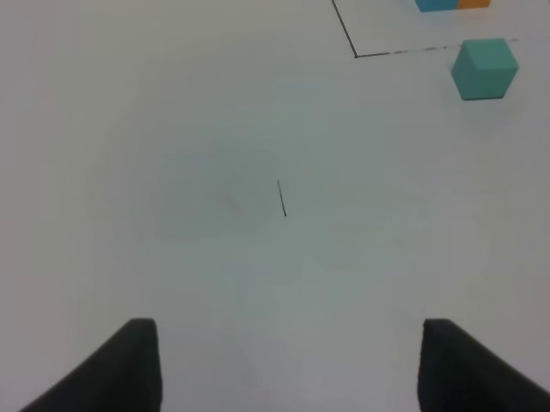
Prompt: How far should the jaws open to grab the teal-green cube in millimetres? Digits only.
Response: 57

